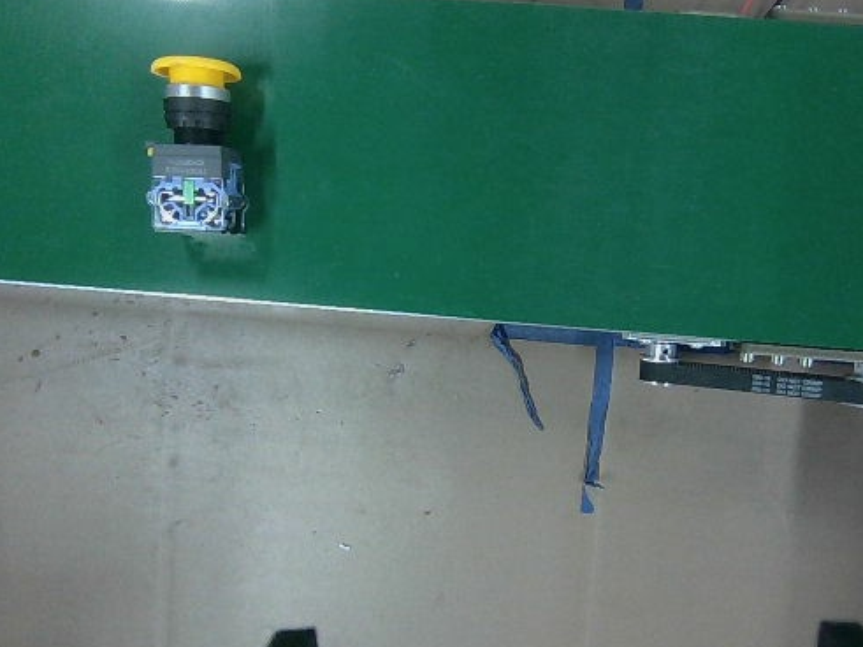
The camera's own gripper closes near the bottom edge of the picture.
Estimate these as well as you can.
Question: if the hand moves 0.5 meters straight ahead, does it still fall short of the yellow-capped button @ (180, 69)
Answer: Nope

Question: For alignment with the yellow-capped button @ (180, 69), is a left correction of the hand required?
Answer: Yep

